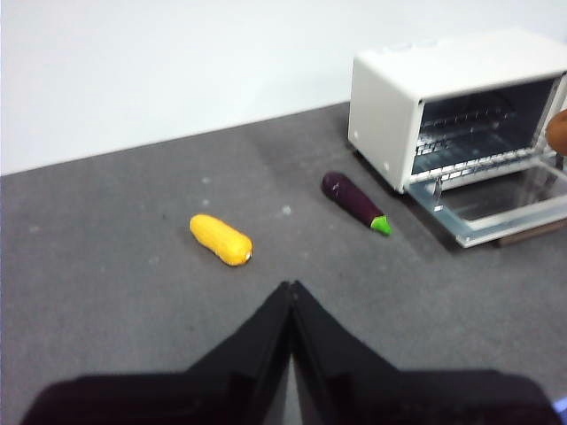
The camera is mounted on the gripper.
The estimated depth of the spot at pixel column 147, row 376 from the camera is 5.7 cm.
The distance between the camera and the spot at pixel column 213, row 65 comes out to 84.5 cm.
Taking depth into account, the spot at pixel column 147, row 376 and the spot at pixel column 213, row 65 are 86.6 cm apart.
